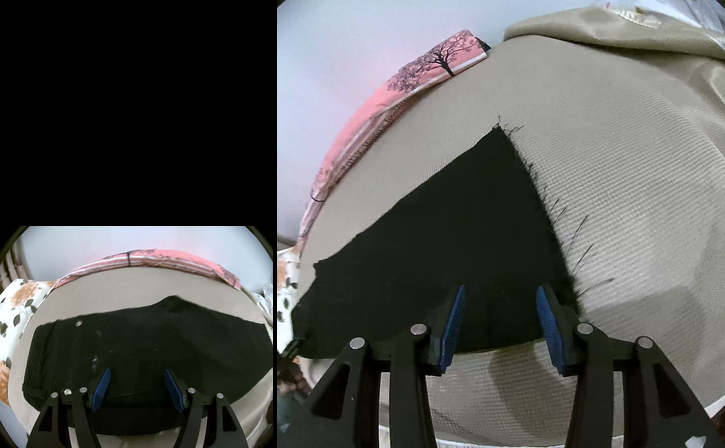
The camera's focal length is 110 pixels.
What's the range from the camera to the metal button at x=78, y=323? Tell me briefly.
It's about 15.6 cm away.

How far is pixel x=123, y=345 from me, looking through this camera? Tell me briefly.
14.3 cm or so.

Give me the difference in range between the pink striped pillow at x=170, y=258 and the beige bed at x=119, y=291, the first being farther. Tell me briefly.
I'd say 4.2 cm.

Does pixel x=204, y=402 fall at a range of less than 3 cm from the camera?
no

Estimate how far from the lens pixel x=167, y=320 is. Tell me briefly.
Estimated at 16.8 cm.

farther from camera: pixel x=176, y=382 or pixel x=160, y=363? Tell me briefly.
Pixel x=160, y=363, it's more distant.

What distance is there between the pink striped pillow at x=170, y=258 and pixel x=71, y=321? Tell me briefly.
Best guess: 41.2 cm.

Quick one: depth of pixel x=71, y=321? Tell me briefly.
Close to 15.8 cm.

